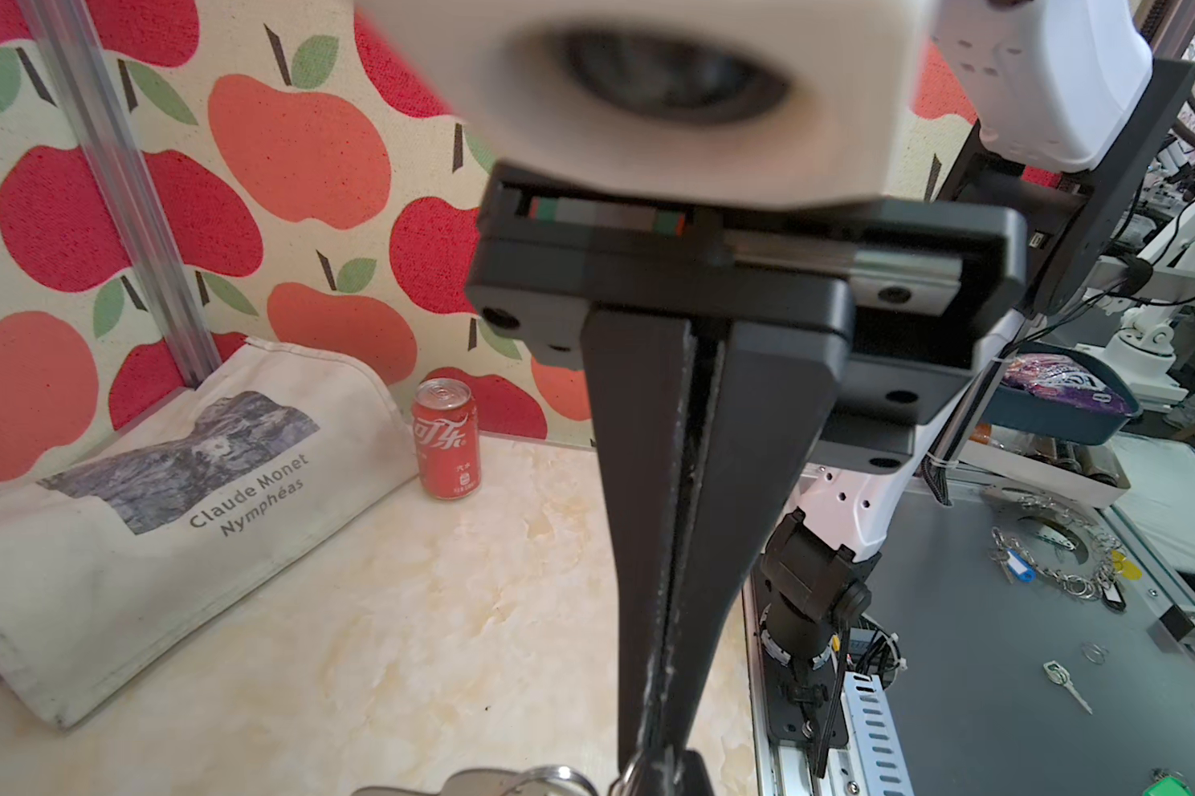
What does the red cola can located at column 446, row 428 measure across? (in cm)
That'd be about 6.1 cm.
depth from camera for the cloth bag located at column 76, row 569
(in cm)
It's about 39.4 cm away.
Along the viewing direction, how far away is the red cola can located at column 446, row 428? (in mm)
It's about 549 mm away.
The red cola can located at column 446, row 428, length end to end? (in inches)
I make the red cola can located at column 446, row 428 about 4.9 in.
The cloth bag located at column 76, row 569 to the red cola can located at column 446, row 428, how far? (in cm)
About 27.9 cm apart.
